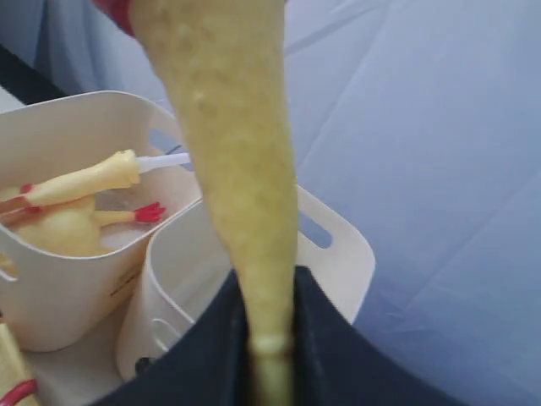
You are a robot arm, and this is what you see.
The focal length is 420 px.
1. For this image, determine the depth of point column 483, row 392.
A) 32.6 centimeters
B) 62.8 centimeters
B
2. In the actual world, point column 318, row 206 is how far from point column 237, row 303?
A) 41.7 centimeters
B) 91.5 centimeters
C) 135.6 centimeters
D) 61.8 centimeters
A
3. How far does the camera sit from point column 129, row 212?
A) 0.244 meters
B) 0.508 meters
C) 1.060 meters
B
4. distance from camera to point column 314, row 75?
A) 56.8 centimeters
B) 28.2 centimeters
A
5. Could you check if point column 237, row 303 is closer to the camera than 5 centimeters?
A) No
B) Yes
A
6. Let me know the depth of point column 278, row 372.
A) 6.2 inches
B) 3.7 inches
B
